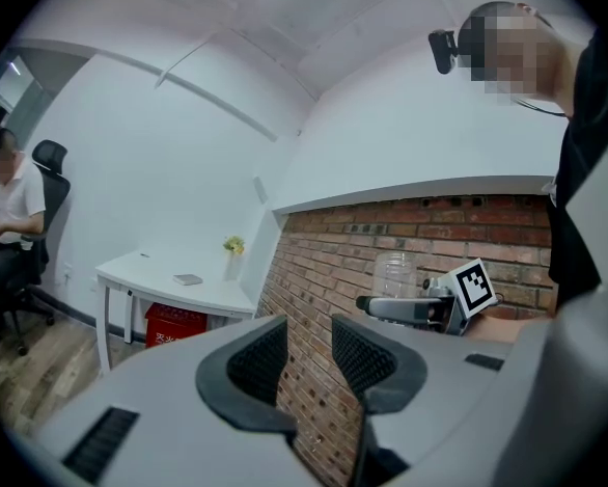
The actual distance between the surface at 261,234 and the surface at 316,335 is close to 34 in.
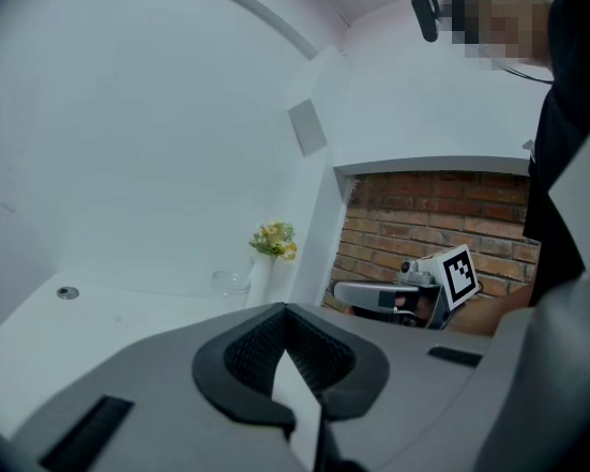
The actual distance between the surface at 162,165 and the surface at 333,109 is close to 29 in.
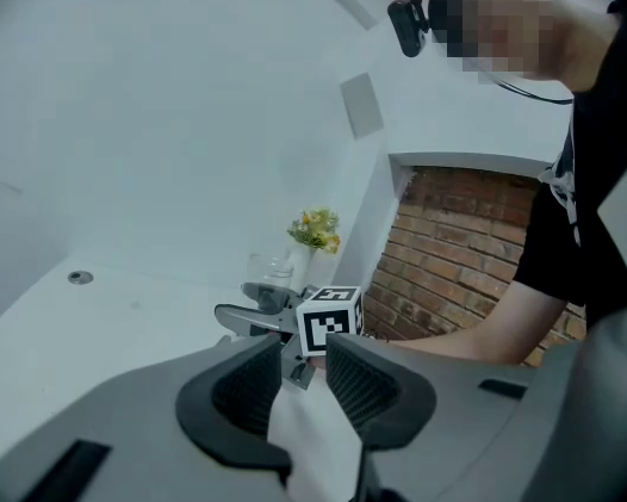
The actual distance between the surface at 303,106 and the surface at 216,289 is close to 27 in.
